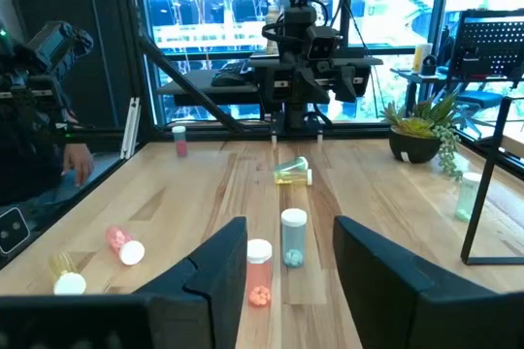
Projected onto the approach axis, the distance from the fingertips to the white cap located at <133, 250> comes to 0.21 metres.
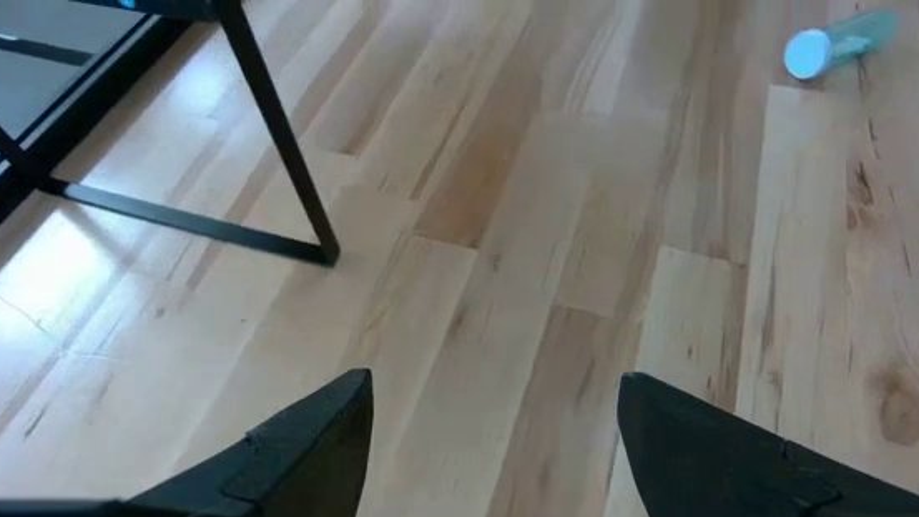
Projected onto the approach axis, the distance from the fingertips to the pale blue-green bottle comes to 0.25 metres.
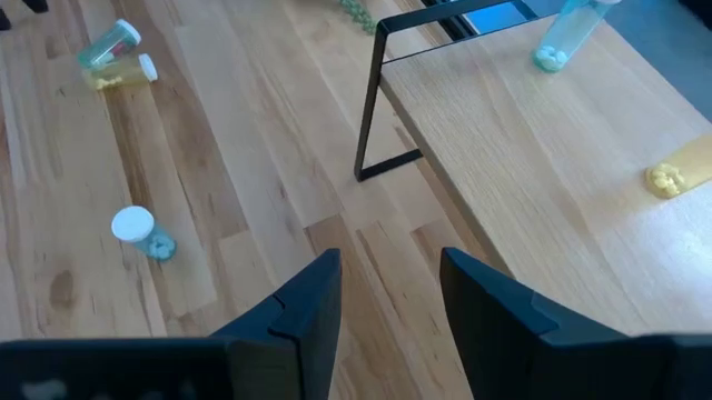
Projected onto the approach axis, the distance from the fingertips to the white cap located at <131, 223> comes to 0.14 metres.
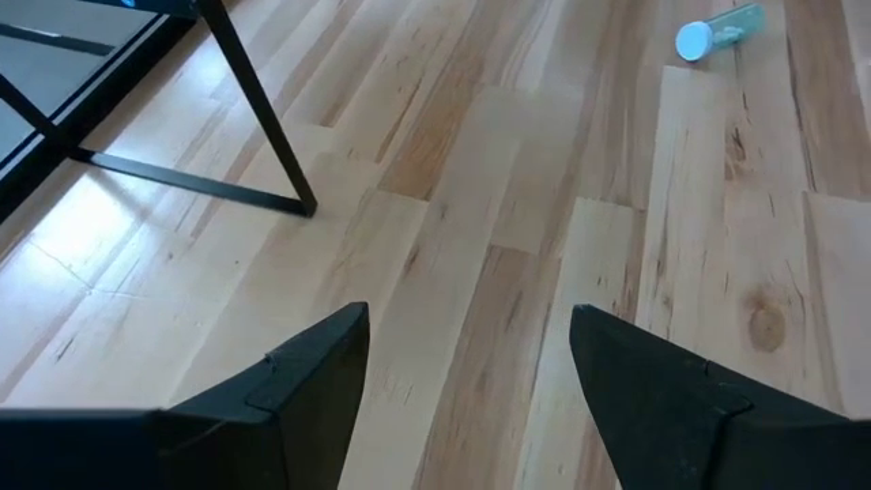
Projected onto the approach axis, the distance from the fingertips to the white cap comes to 0.26 metres.
